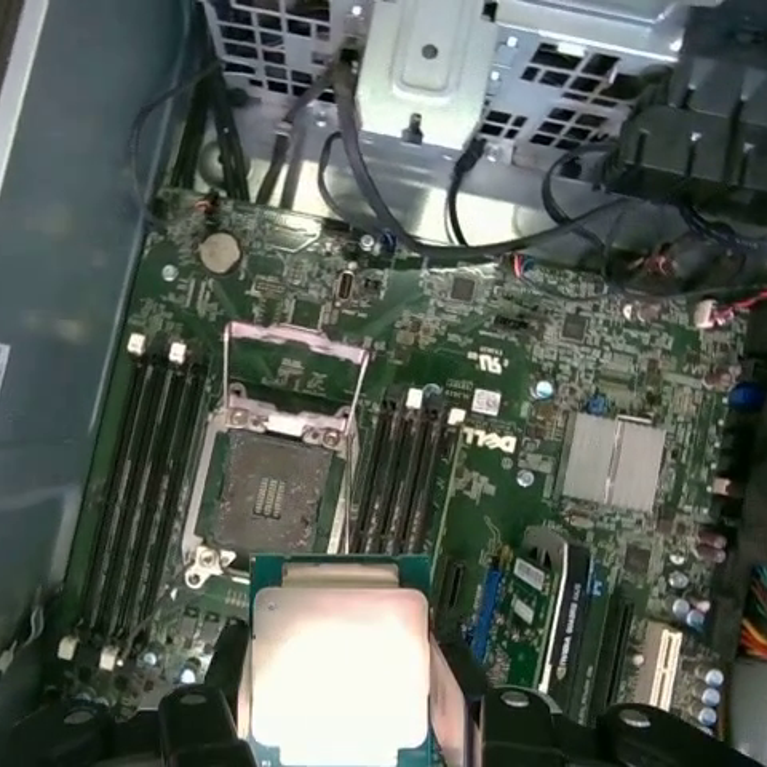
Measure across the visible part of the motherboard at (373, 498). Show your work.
Physical size ≈ 31.1 cm
Edge pixels: (98, 442), (714, 568)
Apparent size = sqrt((714 - 98)^2 + (568 - 442)^2) = 629 px
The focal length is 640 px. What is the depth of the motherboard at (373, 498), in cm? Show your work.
Distance = focal length * physical size / apparent size = 640 * 31.1 / 629 = 31.6 cm
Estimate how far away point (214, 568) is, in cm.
31.0
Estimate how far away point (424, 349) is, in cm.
31.8
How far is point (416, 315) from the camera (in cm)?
31.9
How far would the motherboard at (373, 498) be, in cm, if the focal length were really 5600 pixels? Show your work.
Distance = focal length * physical size / apparent size = 5600 * 31.1 / 629 = 276.9 cm
